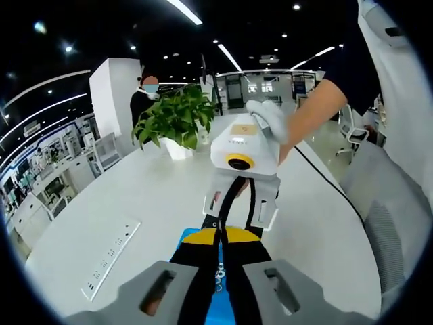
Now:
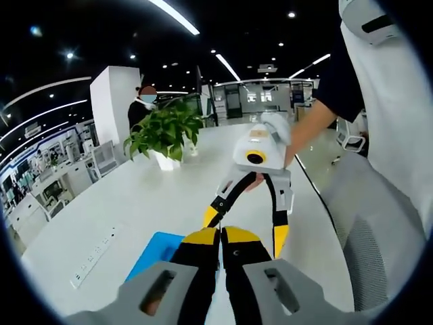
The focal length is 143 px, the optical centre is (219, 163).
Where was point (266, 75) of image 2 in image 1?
[267, 66]
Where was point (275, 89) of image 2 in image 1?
[276, 80]
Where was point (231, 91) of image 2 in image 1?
[232, 82]
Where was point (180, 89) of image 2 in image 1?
[181, 80]
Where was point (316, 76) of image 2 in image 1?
[318, 68]
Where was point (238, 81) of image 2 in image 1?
[239, 71]
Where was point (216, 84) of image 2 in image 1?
[217, 74]
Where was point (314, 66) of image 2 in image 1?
[317, 57]
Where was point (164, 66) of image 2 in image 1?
[165, 57]
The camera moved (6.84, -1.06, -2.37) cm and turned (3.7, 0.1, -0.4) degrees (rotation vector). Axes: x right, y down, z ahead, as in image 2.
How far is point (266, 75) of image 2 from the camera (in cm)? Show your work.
Match in image 1: (267, 66)
Lens distortion: too large to triangulate
Depth ≈ 502.2 cm
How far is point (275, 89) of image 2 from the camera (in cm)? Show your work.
Match in image 1: (276, 80)
Lens distortion: too large to triangulate
Depth ≈ 517.3 cm
